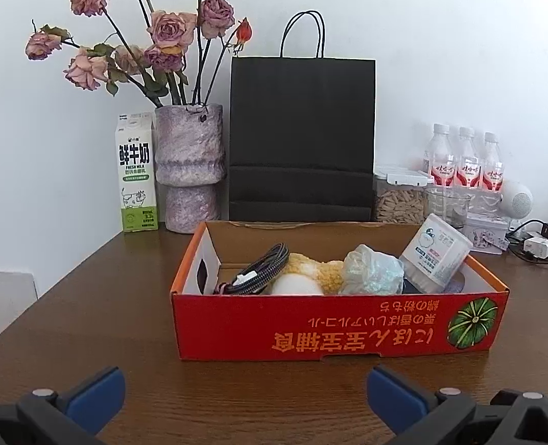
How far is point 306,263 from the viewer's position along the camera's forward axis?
408 millimetres

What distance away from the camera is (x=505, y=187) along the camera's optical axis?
0.71m

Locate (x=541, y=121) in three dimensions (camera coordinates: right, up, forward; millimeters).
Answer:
(622, 258, 708)

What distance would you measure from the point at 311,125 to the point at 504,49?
1.665 feet

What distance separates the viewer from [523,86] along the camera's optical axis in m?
0.69

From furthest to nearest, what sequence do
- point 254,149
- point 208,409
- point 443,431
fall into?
point 254,149 > point 208,409 > point 443,431

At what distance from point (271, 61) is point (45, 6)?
1.961ft

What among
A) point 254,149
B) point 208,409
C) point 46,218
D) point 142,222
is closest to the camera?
point 208,409

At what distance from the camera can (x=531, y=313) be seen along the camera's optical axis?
0.42 m

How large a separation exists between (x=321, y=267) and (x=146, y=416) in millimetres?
237

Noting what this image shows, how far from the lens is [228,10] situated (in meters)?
0.54

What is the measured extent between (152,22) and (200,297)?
1.454ft

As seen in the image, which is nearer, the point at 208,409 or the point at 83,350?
the point at 208,409

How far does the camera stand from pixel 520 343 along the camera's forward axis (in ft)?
1.17

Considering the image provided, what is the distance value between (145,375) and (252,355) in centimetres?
9.9

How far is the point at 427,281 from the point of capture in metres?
0.41

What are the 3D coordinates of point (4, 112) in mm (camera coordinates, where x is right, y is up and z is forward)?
(-670, 308, 766)

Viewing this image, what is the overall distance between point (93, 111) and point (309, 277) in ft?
2.13

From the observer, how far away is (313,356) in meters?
0.33

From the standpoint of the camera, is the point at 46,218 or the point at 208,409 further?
the point at 46,218

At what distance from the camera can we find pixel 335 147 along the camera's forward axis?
0.65 metres

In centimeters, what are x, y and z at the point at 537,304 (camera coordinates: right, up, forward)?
(38.3, -10.3, 44.7)

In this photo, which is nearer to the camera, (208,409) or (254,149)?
(208,409)
